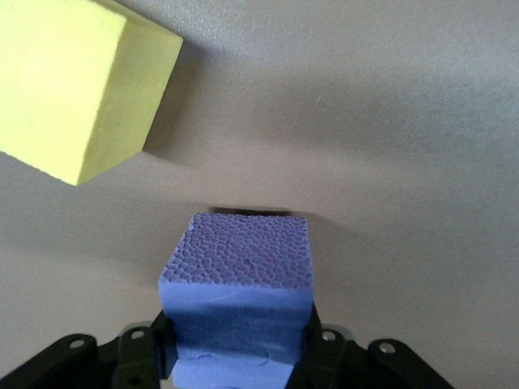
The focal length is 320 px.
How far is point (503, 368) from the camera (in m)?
0.209
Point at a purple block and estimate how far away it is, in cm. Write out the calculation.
Pixel: (237, 279)
Edges: (161, 301), (312, 301)
Size in the image = 312 - 161 = 151 px
Real size: about 5.8 cm
Depth = focal length * real size / size in the image = 320 * 5.8 / 151 = 12.3 cm
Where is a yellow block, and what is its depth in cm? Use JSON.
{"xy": [87, 65], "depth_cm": 10.1}
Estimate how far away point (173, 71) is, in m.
0.155
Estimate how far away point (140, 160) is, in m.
0.174
